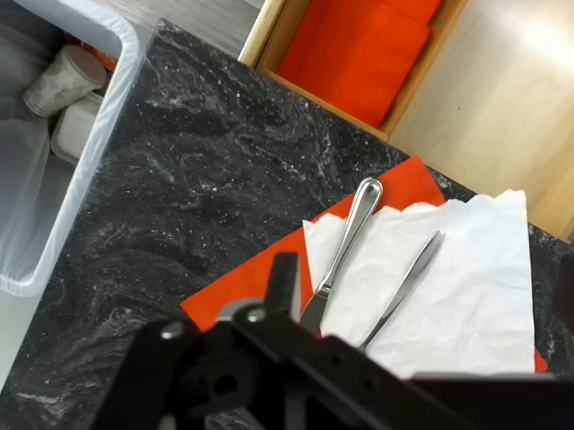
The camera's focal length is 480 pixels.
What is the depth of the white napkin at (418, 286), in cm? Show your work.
Real size ~ 17.9 cm
Endpoints: (331, 291), (530, 281)
Apparent size = sqrt((530 - 331)**2 + (291 - 281)**2) = 199 px
Depth = focal length * real size / apparent size = 480 * 17.9 / 199 = 43.2 cm
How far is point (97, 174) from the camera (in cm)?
40.8
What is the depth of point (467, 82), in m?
0.540
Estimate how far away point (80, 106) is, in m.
0.947
